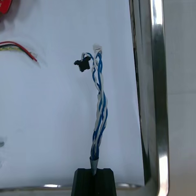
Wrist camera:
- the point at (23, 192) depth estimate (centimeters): 20.7
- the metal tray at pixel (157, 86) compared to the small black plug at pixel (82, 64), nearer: metal tray
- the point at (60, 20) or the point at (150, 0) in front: point at (150, 0)
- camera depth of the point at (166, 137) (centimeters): 15.6
